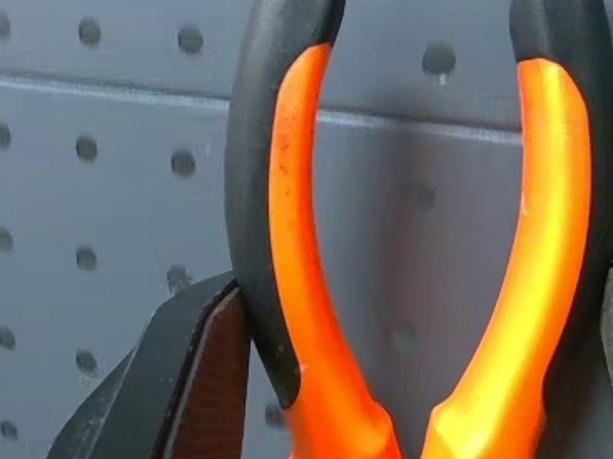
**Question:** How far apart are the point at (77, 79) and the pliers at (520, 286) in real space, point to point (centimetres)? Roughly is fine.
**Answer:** 10 centimetres

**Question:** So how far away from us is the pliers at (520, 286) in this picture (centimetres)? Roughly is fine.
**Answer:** 9 centimetres

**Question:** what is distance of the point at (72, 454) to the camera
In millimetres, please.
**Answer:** 66 millimetres

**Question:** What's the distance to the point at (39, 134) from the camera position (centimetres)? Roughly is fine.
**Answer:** 15 centimetres

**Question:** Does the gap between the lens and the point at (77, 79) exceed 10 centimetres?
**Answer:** Yes

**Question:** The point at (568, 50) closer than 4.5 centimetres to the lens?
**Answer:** No

